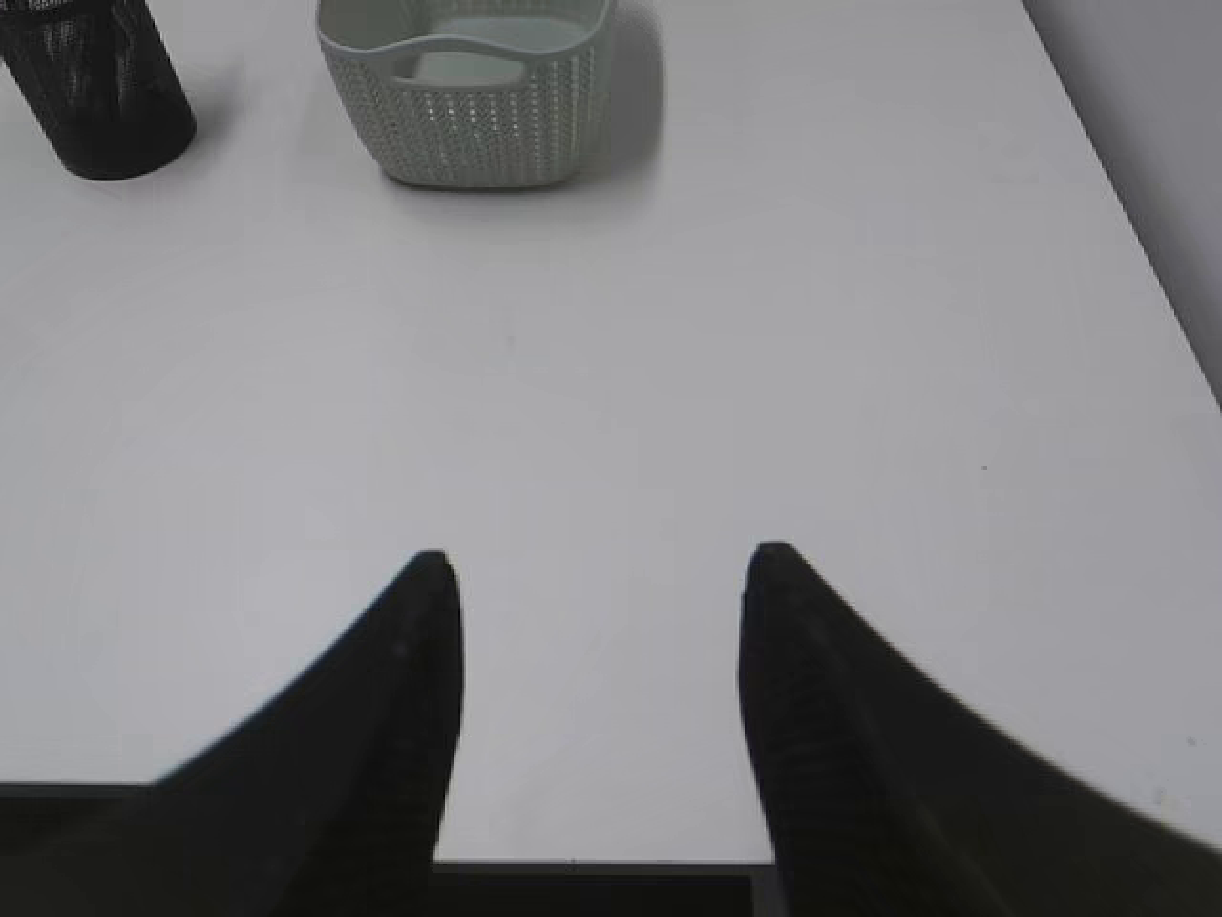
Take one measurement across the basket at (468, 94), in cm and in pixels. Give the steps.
Actual size ≈ 13.4 cm
Opposite edges: (340, 94), (606, 94)
Apparent size = 606 - 340 = 266 px
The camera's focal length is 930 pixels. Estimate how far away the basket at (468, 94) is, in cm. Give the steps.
Depth = focal length · actual size / apparent size = 930 · 13.4 / 266 = 46.8 cm
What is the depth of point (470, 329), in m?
0.447
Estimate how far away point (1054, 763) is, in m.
0.313
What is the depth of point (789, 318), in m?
0.445
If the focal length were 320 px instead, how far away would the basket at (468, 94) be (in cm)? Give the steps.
Depth = focal length · actual size / apparent size = 320 · 13.4 / 266 = 16.1 cm
